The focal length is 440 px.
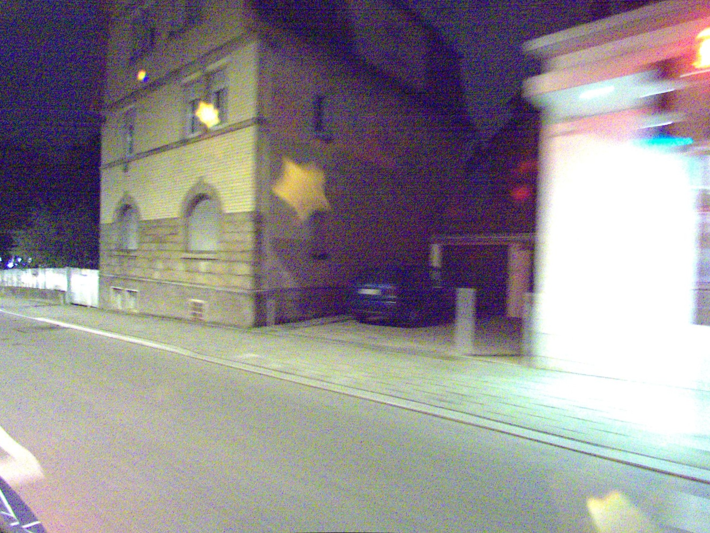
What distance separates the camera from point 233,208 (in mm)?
10468

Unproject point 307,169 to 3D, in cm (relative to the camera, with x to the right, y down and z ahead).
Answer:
(-121, -239, 1119)

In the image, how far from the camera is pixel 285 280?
423 inches

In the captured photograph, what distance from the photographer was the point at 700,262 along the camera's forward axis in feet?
16.0

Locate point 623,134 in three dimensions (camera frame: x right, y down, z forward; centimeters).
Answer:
(321, -153, 536)

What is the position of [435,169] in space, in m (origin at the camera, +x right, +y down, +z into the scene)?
(2.87, -3.36, 15.86)

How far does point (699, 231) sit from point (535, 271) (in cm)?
708

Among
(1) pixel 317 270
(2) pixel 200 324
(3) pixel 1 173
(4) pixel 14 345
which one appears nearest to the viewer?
(4) pixel 14 345

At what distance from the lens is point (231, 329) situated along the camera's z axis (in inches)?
373

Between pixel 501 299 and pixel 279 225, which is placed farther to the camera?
pixel 501 299

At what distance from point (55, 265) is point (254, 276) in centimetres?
1590

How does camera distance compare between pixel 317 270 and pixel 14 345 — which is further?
pixel 317 270

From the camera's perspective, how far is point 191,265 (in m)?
11.8

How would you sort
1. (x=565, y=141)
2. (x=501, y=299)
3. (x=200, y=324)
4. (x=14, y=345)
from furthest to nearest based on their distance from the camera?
(x=501, y=299)
(x=200, y=324)
(x=14, y=345)
(x=565, y=141)

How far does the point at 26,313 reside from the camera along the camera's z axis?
1427 centimetres

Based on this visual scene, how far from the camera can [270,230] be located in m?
10.3

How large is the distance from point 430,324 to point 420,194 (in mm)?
6359

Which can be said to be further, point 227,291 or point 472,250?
point 472,250

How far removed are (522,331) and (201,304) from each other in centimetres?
769

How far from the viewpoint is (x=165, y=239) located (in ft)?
41.7

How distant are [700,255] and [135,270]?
14.0m

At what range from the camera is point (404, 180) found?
14.4m

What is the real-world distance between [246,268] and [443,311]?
17.3ft
